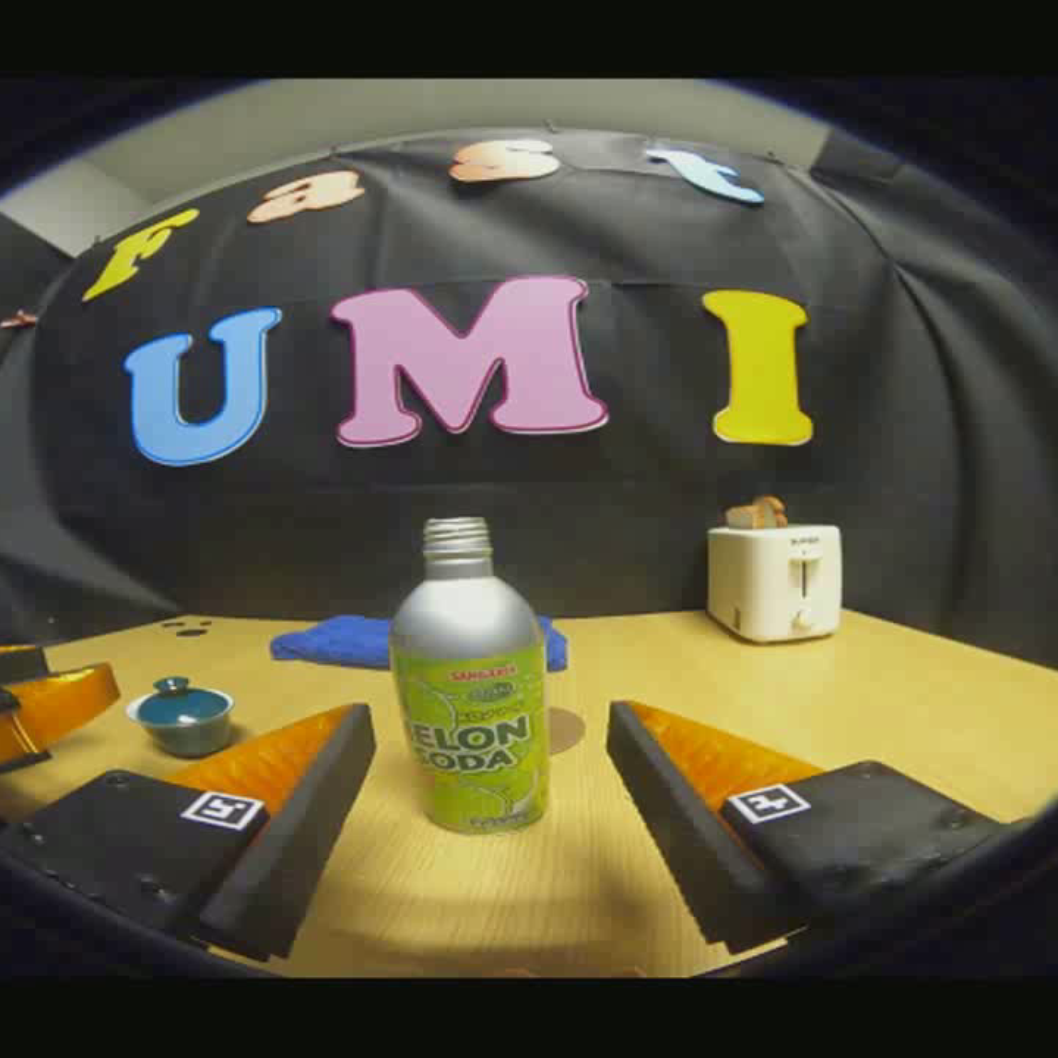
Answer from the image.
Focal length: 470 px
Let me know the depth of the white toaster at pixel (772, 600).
~19.8 inches
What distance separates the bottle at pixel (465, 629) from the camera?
~7.2 inches
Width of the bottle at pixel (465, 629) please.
~2.5 inches
